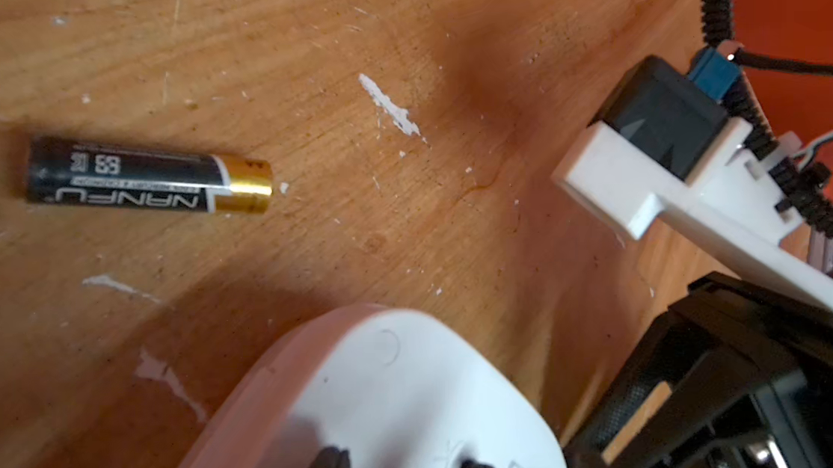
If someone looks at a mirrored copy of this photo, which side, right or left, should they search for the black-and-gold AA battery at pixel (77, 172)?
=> right
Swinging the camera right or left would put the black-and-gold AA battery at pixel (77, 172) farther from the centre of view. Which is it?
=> right
